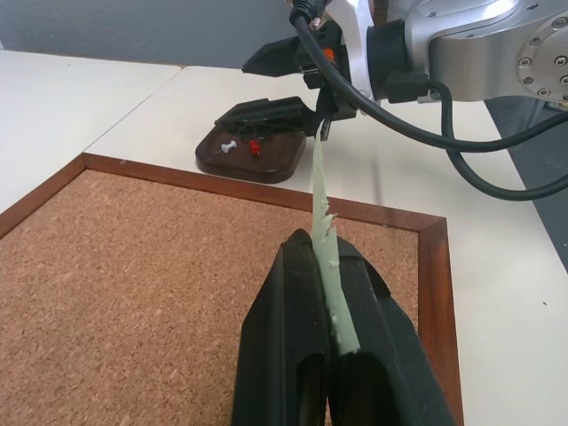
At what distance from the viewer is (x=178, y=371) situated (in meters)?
0.159

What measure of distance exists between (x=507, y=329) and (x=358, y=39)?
187 millimetres

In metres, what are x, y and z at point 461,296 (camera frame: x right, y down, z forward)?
(0.104, 0.048, 0.203)

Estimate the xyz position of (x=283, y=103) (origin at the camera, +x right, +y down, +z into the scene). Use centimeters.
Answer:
(-0.1, -9.1, 28.0)

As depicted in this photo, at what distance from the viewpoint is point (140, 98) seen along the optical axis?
1.388 ft

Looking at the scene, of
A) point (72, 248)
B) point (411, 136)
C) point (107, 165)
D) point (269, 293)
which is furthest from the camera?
point (107, 165)

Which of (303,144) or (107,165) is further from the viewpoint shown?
(303,144)

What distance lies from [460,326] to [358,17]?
0.609 feet

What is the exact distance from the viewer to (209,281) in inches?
7.79

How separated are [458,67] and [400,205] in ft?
0.331

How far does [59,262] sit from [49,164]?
14.6cm

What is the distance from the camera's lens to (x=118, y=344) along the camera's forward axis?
168 mm

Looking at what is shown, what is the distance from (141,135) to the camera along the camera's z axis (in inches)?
13.85

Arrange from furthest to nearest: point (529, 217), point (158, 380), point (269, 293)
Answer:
point (529, 217), point (158, 380), point (269, 293)

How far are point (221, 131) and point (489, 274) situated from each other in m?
0.250

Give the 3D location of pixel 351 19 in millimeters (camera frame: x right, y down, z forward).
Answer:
(39, -115, 202)

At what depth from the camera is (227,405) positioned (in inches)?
5.86

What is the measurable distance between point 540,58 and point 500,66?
1.9cm

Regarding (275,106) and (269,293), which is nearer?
(269,293)

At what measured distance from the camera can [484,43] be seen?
194 millimetres

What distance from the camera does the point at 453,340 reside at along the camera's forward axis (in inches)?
6.74

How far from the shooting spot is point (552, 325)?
189 millimetres

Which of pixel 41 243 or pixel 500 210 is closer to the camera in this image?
pixel 41 243
